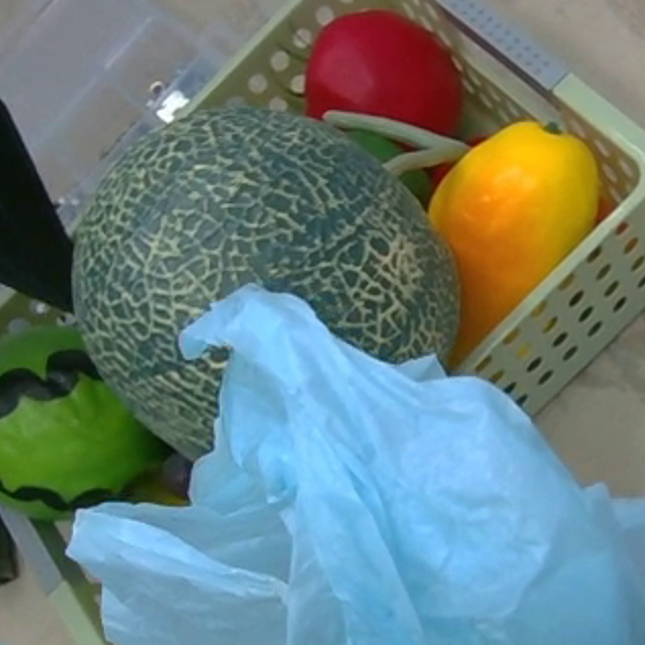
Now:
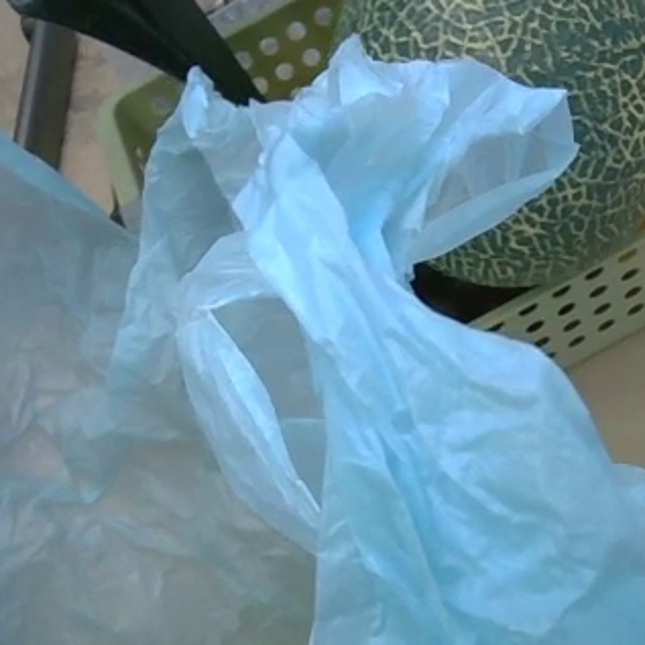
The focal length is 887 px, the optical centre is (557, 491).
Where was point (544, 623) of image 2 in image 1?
moved
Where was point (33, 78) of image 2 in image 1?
out of view
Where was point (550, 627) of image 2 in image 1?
moved
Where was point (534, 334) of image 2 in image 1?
hidden
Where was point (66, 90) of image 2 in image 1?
out of view
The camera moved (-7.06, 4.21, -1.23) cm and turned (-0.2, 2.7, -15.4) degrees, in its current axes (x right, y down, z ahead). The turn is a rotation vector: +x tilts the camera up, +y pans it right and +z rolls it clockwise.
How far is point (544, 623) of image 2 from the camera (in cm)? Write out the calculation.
Same point in image 1: it moved, so can't triangulate
Depth by eye ≈ 8.4 cm
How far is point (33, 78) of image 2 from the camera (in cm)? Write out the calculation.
Same point in image 1: out of view, so can't triangulate
Depth by eye ≈ 51.2 cm
